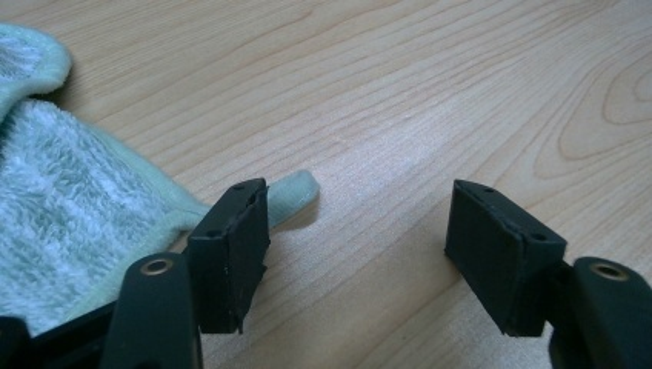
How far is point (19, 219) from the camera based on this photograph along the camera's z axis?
0.324 feet

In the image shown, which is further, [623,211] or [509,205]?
[623,211]

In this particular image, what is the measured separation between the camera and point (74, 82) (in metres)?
0.14

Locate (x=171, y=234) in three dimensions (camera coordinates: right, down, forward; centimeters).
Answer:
(-4.8, 1.5, 10.3)

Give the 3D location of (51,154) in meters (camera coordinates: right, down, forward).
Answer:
(-0.089, -0.010, 0.108)

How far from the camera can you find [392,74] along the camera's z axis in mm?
146

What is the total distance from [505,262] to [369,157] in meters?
0.06

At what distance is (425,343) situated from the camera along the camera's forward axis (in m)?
0.09

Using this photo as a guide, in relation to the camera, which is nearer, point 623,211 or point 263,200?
point 263,200

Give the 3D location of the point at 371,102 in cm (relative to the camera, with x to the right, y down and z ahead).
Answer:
(1.9, -3.4, 13.8)

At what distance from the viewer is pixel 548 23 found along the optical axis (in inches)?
6.50

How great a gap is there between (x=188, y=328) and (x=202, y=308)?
17 mm

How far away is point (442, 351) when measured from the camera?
9.1 cm

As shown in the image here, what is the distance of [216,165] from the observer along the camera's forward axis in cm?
12.2

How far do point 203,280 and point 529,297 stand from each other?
0.06m

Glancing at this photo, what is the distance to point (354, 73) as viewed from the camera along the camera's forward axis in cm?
14.7

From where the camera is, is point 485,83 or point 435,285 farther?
point 485,83

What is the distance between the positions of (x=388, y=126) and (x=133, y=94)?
0.11 m

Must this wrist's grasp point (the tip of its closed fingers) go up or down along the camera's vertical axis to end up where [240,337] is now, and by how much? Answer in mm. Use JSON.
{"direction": "down", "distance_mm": 35}

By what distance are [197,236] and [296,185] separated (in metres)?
0.05

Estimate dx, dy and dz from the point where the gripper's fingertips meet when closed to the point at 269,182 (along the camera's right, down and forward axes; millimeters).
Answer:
(-30, -8, 5)

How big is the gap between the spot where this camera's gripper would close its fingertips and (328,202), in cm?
0.9

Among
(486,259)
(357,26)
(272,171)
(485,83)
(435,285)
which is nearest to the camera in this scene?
(486,259)

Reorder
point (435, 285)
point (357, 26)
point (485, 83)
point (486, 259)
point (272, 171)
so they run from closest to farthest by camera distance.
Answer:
1. point (486, 259)
2. point (435, 285)
3. point (272, 171)
4. point (485, 83)
5. point (357, 26)

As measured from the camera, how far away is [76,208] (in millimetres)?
106

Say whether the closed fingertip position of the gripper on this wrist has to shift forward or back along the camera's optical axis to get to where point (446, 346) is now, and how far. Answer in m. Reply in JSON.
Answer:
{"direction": "back", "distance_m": 0.022}

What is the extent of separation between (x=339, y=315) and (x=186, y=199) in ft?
0.20
